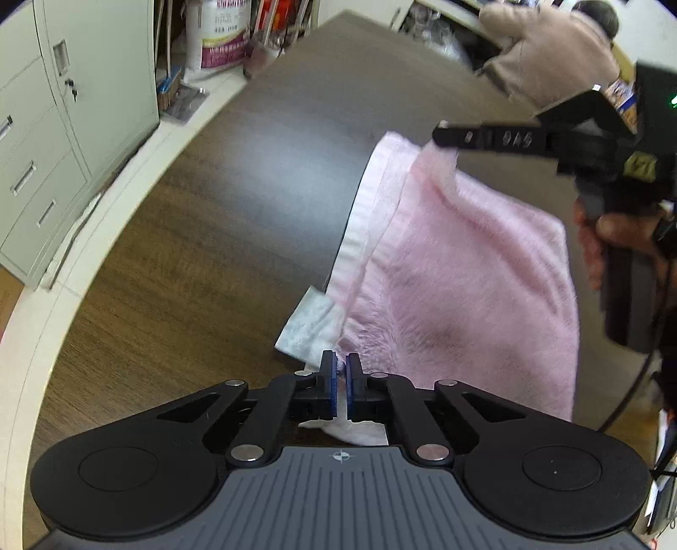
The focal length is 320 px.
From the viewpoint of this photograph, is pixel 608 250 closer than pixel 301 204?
Yes

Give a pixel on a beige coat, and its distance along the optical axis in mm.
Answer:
(550, 55), 626 mm

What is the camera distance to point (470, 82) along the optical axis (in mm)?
410

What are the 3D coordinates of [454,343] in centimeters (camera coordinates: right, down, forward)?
(8.0, 4.0, 20.8)

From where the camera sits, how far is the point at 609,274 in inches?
5.34

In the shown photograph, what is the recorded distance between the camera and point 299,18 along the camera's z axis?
3.412 ft

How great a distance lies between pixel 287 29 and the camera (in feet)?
3.490

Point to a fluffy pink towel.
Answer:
[457, 271]

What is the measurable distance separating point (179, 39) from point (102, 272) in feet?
5.441

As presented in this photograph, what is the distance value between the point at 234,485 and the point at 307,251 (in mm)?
164

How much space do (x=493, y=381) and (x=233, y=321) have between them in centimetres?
18.6

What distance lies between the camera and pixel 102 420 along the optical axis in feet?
0.408

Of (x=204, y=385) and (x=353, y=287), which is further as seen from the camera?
(x=353, y=287)

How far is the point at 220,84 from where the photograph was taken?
1176 mm

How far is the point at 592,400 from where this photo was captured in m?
0.253

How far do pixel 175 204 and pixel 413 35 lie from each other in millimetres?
1490

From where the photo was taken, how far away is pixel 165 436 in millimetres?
60

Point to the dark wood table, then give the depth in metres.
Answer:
(237, 203), 0.198 metres

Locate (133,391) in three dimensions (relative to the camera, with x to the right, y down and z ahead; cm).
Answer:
(-11.2, 5.7, 13.7)

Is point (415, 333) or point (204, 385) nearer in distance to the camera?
point (204, 385)
